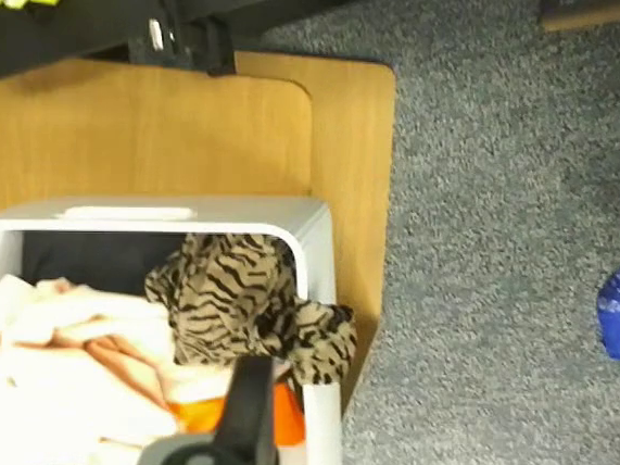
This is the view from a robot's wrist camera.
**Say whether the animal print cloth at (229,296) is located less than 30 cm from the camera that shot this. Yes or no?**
No

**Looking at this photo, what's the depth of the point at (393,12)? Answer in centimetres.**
131 cm

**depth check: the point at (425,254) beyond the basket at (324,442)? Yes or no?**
Yes

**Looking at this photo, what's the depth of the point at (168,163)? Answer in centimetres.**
71 cm

